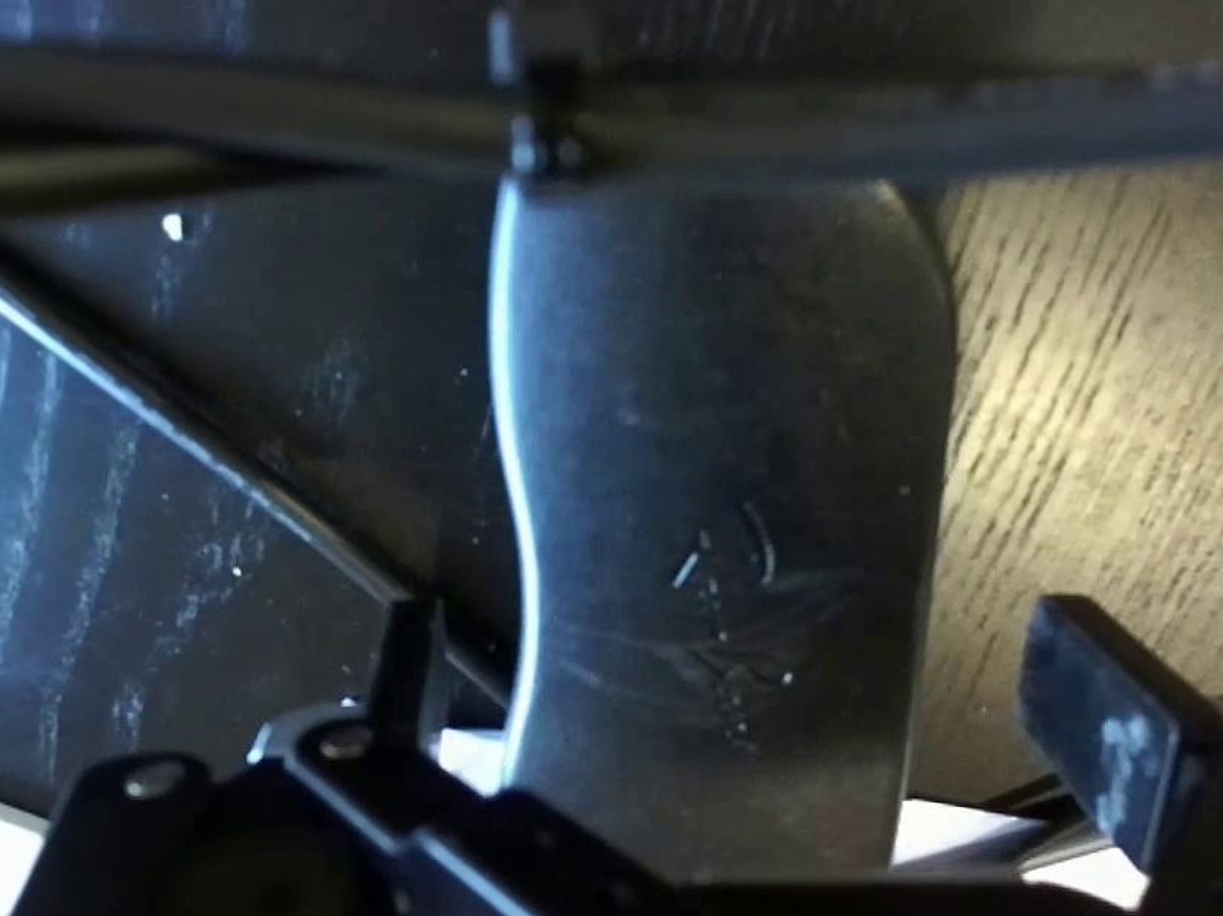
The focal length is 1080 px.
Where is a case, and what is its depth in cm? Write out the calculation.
Pixel: (727, 471)
Opposite edges: (517, 533), (936, 533)
Size in pixels = 936 - 517 = 419 px
Real size ≈ 6.5 cm
Distance = focal length * real size / size in pixels = 1080 * 6.5 / 419 = 16.8 cm
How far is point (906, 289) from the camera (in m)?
0.15
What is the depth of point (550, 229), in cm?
15.6
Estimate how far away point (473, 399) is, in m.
0.21
